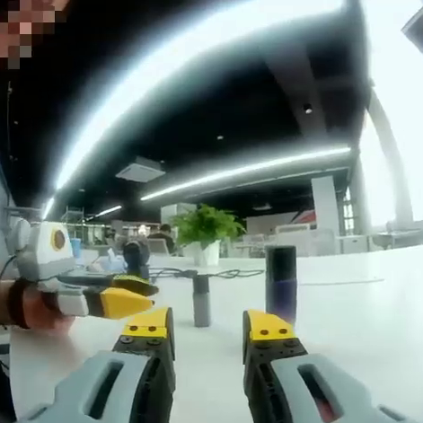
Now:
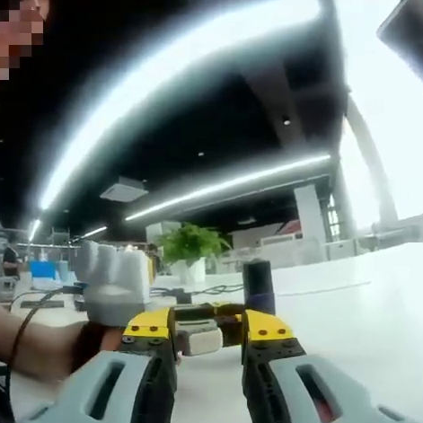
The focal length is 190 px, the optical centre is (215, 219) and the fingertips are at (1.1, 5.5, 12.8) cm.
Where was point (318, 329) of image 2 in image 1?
[325, 322]
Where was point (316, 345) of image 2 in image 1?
[317, 342]
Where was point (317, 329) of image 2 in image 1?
[324, 322]
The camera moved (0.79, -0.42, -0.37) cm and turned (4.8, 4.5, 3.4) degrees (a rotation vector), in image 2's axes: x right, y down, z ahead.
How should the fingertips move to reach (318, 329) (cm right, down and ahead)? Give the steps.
Match in image 1: (325, 322)
Lens distortion: too large to triangulate
Depth by eye ≈ 23.3 cm
Right of the camera ≈ 16.4 cm
Down from the camera ≈ 17.4 cm
Offset = (right, down, depth) − fingertips = (16.4, 17.4, 23.3) − (1.1, 5.5, 12.8) = (15.3, 11.9, 10.5) cm
Would closing now pinch that exact spot? no
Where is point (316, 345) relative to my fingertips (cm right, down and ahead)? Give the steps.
Match in image 1: (317, 342)
Lens distortion: too large to triangulate
Depth by eye ≈ 18.9 cm
Right of the camera ≈ 13.7 cm
Down from the camera ≈ 17.1 cm
Offset = (right, down, depth) − fingertips = (13.7, 17.1, 18.9) − (1.1, 5.5, 12.8) = (12.6, 11.6, 6.1) cm
Would closing now pinch that exact spot? no
